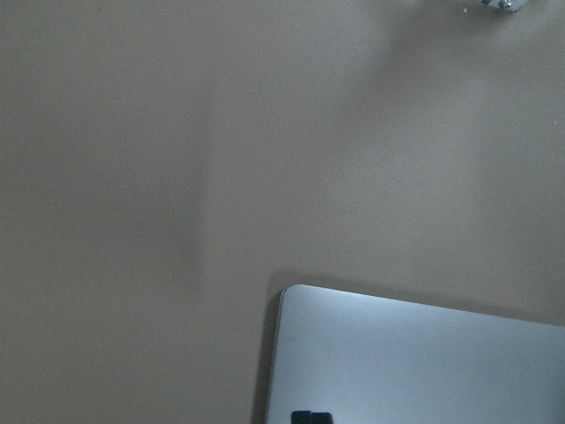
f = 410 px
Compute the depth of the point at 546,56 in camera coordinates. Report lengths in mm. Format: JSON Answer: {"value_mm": 346}
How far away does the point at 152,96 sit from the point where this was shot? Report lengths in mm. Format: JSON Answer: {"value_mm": 266}
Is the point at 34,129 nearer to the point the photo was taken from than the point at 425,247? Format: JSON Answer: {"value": true}
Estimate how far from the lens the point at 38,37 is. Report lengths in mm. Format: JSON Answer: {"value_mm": 256}
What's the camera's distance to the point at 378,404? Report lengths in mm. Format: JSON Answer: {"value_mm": 255}
